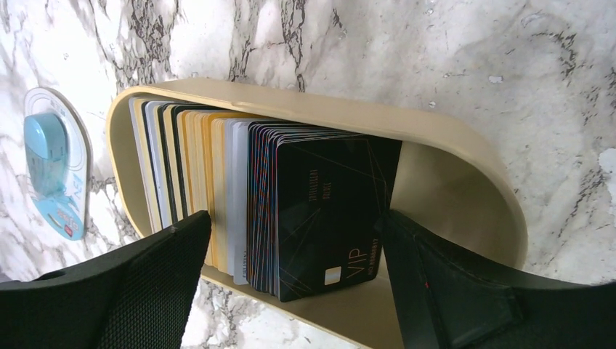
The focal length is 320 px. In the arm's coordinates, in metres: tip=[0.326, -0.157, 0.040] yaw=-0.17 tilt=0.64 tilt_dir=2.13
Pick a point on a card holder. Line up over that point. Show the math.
Card holder: pixel (454, 194)
Spot straight below the gripper: (295, 217)
Offset right in the image ≈ 0.066 m
Offset up in the image ≈ 0.015 m
Image right, in the arm's axes = (cos(yaw), sin(yaw)) = (cos(-0.17), sin(-0.17)) = (0.986, -0.169)
Image up, in the arm's axes = (-sin(yaw), cos(yaw)) = (0.169, 0.986)
Move = offset right × image right + offset up × image up = 0.066 × (0.986, -0.169) + 0.015 × (0.169, 0.986) = (0.068, 0.004) m
New position = tip + move = (0.326, -0.157) + (0.068, 0.004) = (0.394, -0.153) m
Length of the move = √(0.068² + 0.004²) = 0.068 m
Lined up to begin with (within 0.02 m)? 0.068 ≥ 0.02, so no
